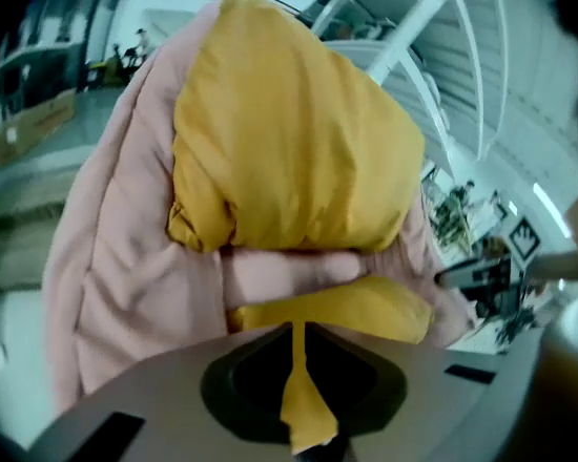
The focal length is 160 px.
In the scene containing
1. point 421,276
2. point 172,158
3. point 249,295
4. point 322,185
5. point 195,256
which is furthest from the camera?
point 421,276

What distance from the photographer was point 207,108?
0.386 feet

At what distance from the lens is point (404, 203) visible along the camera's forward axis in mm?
289

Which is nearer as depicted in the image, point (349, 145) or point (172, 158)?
point (172, 158)

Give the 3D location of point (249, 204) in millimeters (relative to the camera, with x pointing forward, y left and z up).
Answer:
(162, 41, 28)

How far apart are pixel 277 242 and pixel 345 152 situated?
156 millimetres

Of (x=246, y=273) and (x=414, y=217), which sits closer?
(x=246, y=273)

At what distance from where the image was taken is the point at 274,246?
0.25m

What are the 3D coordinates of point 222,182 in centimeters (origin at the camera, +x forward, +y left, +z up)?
(14.2, 6.2, 4.6)

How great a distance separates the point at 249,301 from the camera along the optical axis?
23.6 centimetres

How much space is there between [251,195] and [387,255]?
388 mm

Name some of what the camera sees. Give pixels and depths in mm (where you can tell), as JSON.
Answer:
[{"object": "smaller yellow cushion", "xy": [352, 305]}, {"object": "pink soft chair", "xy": [121, 280]}, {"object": "big yellow cushion", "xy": [289, 132], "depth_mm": 154}]

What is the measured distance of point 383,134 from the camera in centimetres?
22.5

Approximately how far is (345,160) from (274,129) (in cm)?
9.8

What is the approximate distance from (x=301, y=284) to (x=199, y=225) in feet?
0.77

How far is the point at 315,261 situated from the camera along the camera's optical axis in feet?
1.20

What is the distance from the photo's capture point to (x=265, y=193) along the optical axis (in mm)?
167

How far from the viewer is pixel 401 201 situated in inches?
11.15
